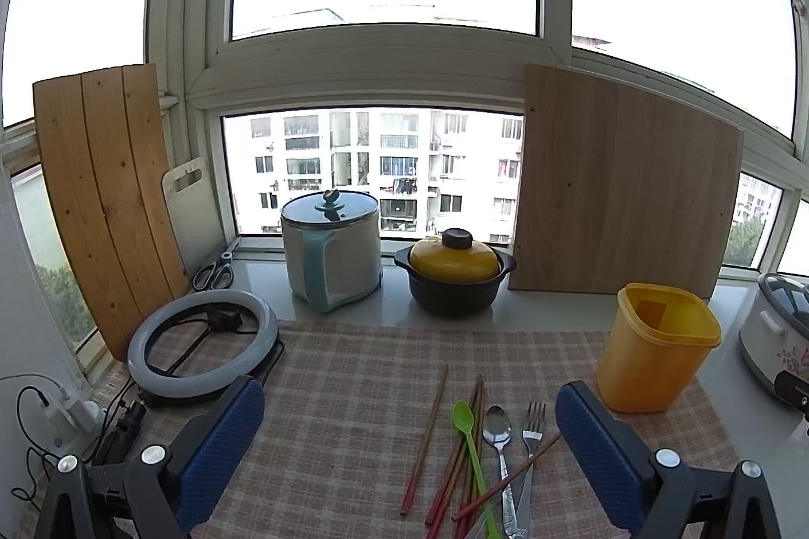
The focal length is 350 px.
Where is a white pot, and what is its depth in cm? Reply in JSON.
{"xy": [329, 230], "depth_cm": 50.4}
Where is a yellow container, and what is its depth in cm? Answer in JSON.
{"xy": [657, 344], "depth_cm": 30.3}
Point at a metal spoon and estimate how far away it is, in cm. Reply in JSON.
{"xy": [498, 429], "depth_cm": 36.9}
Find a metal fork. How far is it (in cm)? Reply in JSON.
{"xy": [536, 409], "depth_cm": 39.7}
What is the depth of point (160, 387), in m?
0.35
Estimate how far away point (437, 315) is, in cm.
56.6
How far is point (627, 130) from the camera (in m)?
0.50
